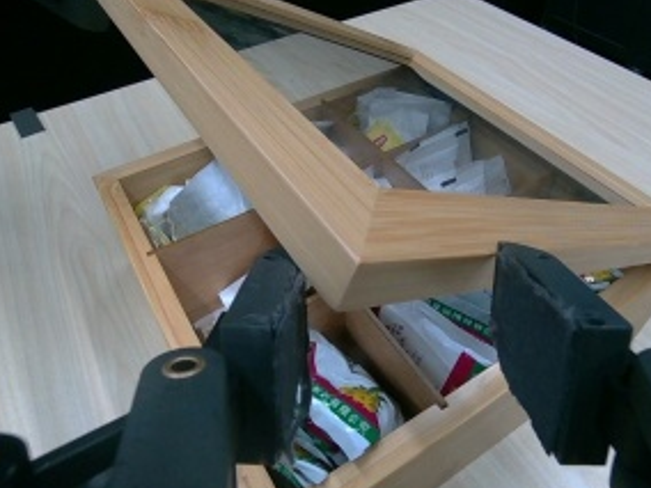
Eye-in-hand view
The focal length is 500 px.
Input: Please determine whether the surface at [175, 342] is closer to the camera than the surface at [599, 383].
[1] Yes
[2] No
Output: [2] No
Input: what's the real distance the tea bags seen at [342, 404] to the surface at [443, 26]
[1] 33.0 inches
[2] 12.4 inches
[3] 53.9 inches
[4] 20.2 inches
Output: [4] 20.2 inches
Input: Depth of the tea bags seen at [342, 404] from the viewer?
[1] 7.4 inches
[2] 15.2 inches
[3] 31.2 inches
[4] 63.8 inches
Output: [1] 7.4 inches
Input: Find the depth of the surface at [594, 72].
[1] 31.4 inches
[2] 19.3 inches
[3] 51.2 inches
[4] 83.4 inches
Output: [2] 19.3 inches
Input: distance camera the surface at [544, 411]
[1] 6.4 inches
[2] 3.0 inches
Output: [2] 3.0 inches
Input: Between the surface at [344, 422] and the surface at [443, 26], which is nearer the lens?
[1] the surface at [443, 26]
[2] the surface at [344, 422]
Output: [2] the surface at [344, 422]
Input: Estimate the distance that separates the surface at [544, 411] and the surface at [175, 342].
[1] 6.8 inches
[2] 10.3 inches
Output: [1] 6.8 inches
